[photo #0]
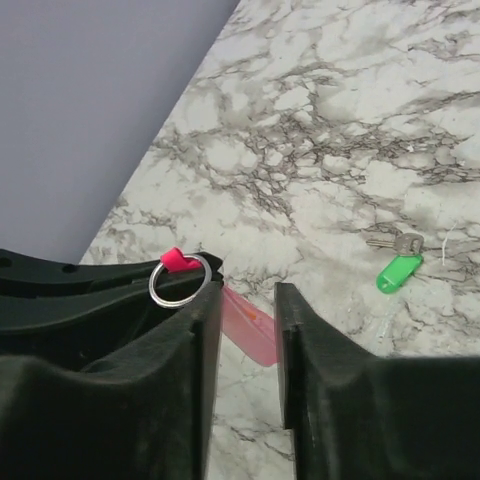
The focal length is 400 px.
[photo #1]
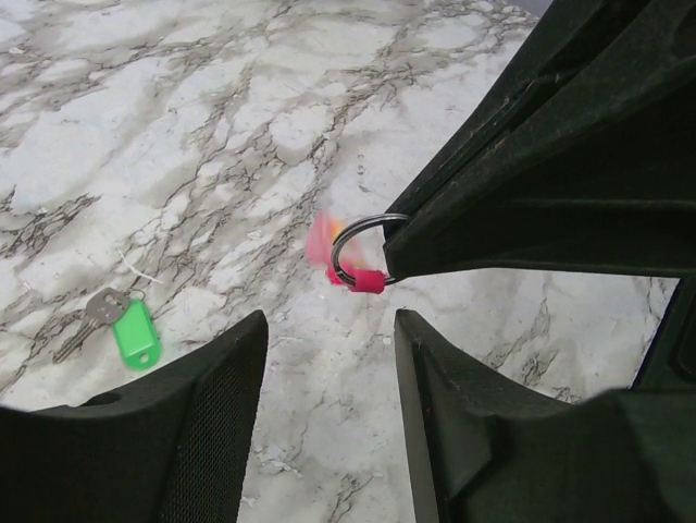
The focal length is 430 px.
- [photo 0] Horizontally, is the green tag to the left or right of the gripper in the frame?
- Right
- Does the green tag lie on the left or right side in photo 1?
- Left
